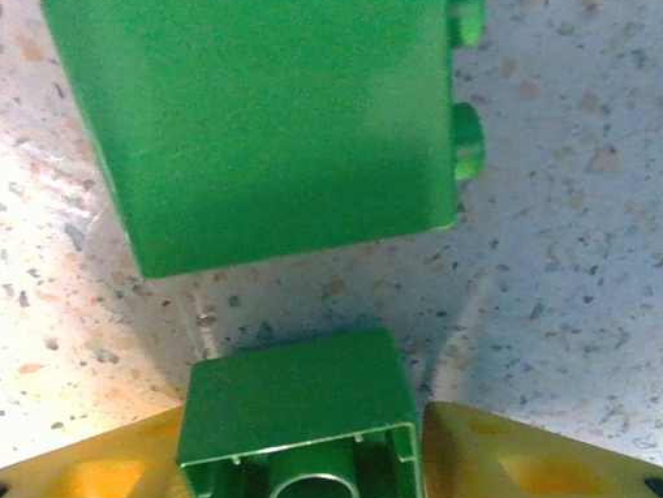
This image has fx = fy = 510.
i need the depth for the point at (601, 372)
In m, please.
0.097 m
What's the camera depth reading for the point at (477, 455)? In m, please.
0.070 m
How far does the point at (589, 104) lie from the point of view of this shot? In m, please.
0.071 m
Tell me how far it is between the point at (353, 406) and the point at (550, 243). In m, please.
0.041 m
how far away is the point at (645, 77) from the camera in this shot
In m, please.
0.070 m
